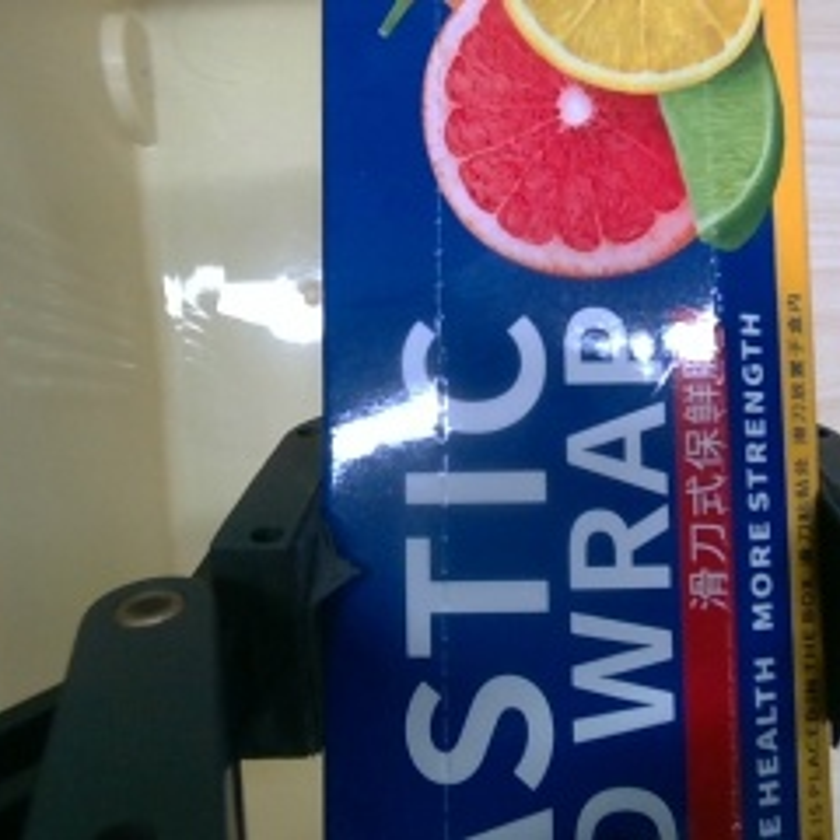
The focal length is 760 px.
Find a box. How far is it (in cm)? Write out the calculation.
Position in the image: (568, 341)
Edges: (330, 420), (813, 416)
Size in pixels = sqrt((813 - 330)^2 + (420 - 416)^2) = 483 px
Actual size: about 5.2 cm
Depth = focal length * actual size / size in pixels = 760 * 5.2 / 483 = 8.2 cm
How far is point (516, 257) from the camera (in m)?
0.083
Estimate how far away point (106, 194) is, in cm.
29.6
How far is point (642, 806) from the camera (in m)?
0.078
